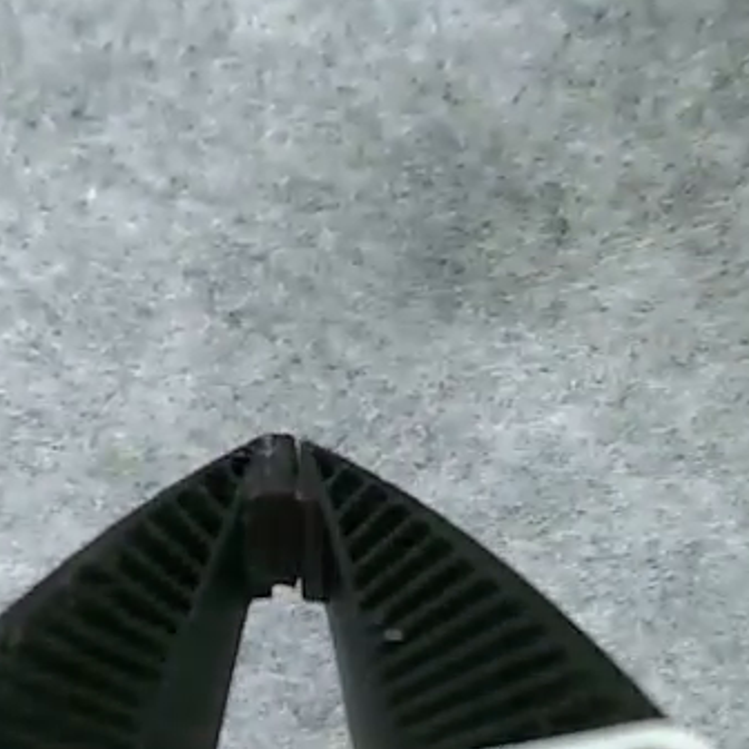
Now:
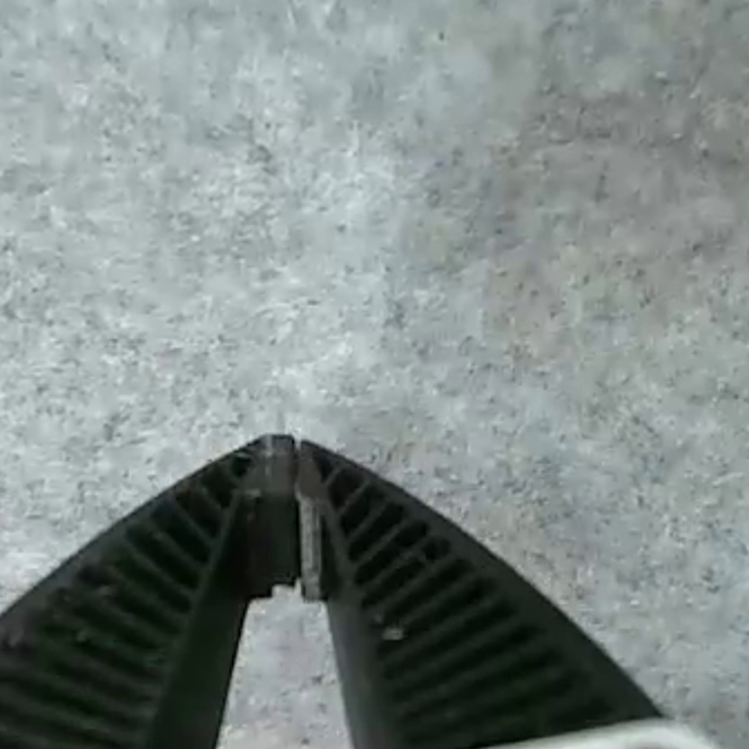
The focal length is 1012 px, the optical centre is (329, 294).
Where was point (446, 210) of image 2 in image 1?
[710, 314]
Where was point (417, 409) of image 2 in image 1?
[599, 483]
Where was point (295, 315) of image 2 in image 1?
[521, 378]
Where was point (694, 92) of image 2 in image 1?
out of view
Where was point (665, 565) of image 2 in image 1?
out of view
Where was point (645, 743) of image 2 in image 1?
on the gripper
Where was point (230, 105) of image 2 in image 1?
[549, 172]
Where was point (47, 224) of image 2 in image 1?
[311, 244]
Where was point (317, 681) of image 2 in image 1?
hidden
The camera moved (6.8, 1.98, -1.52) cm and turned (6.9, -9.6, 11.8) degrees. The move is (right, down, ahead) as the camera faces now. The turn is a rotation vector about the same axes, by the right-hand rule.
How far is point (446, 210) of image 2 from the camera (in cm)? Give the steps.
Match in image 1: (710, 314)
Lens distortion: small
Corrected for the turn = (710, 314) rotated by (-6.9, 9.6, -11.8) degrees = (929, 339)
Disparity in x = 929 − 446 = 483 px
Pixels from centre = 929 − 329 = 600 px
Depth = (focal length × move right − pixels from centre × move ahead) / disparity = (1012 × 6.8 − 600 × (-1.52)) / 483 = (6881.6 − (-912)) / 483 = 7793.6 / 483 = 16.1 cm
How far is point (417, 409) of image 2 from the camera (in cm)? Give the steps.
Match in image 1: (599, 483)
Lens distortion: small
Corrected for the turn = (599, 483) rotated by (-6.9, 9.6, -11.8) degrees = (851, 545)
Disparity in x = 851 − 417 = 434 px
Pixels from centre = 851 − 329 = 522 px
Depth = (focal length × move right − pixels from centre × move ahead) / disparity = (1012 × 6.8 − 522 × (-1.52)) / 434 = (6881.6 − (-793.44)) / 434 = 7675.04 / 434 = 17.7 cm
